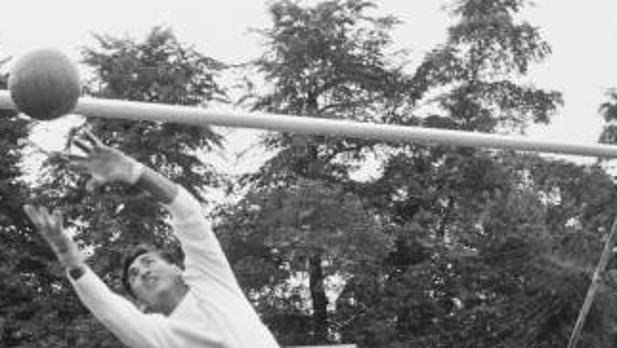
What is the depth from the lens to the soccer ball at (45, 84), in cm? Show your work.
Edge pixels: (7, 84), (82, 84)
Actual size across the view ≈ 25.1 cm
Size in the image = 82 − 7 = 75 px
Focal length ≈ 1200 px
Distance from the camera = focal length × actual size / size in the image = 1200 × 25.1 / 75 = 401.6 cm
